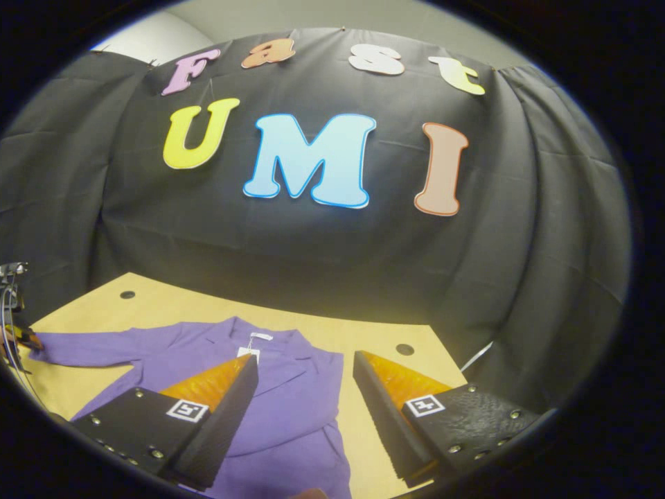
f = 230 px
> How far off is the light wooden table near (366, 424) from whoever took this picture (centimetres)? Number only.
26.2
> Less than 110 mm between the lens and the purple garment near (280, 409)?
No.
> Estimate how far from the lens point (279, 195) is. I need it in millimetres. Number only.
573
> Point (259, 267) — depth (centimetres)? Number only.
61.2
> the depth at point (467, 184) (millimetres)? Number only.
551
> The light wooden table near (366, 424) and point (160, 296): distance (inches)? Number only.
24.1
